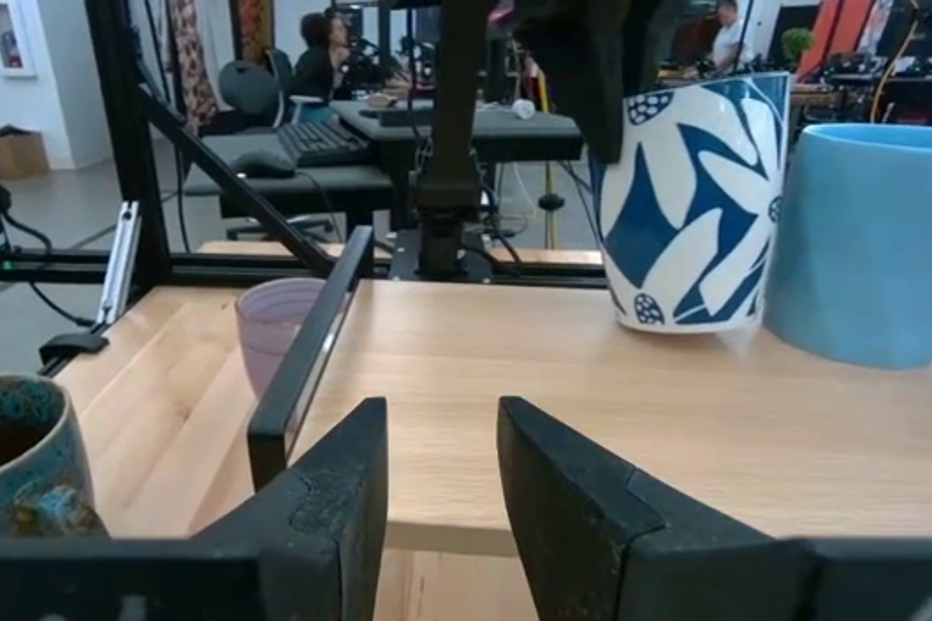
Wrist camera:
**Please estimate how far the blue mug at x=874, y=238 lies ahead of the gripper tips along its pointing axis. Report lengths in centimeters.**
Approximately 14.4 cm.

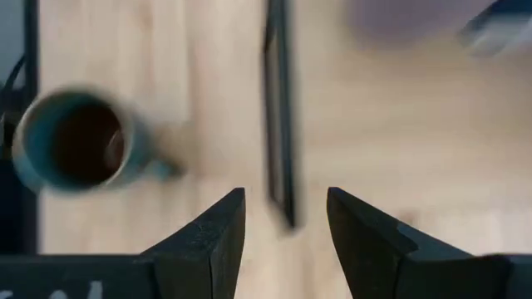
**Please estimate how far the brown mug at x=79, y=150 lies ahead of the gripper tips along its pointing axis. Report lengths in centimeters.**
Approximately 16.4 cm.

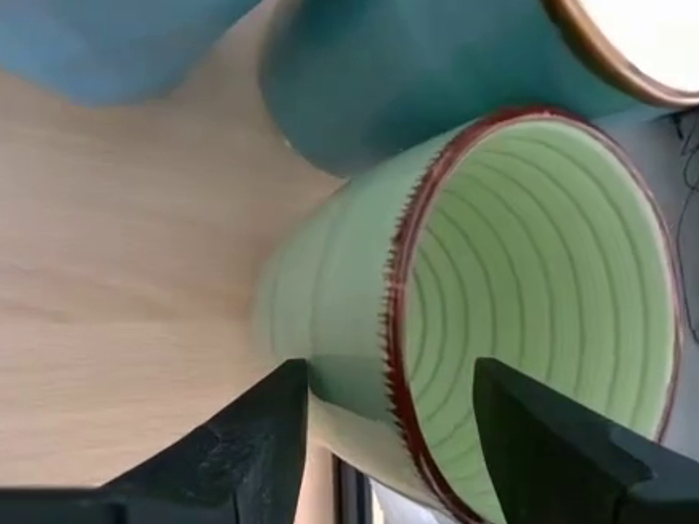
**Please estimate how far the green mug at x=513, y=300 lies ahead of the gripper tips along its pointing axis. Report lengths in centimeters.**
Approximately 3.9 cm.

